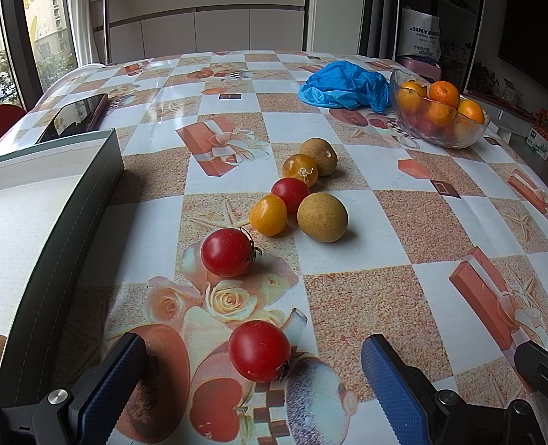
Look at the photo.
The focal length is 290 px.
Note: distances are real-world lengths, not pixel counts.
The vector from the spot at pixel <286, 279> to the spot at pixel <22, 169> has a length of 0.25 metres.
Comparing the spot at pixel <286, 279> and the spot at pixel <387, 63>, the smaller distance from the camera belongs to the spot at pixel <286, 279>.
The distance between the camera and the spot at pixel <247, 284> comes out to 0.14 metres.
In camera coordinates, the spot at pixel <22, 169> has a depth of 0.18 metres.
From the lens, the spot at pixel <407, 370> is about 0.08 metres away.
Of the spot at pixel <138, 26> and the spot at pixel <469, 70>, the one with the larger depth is the spot at pixel <469, 70>.
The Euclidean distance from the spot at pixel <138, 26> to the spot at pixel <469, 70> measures 2.28 metres.
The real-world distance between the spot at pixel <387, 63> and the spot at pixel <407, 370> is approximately 0.68 metres.
